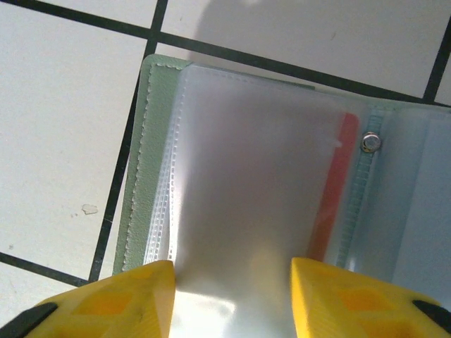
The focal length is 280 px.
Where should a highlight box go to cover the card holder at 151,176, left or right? left
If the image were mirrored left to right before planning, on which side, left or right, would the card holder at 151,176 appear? right
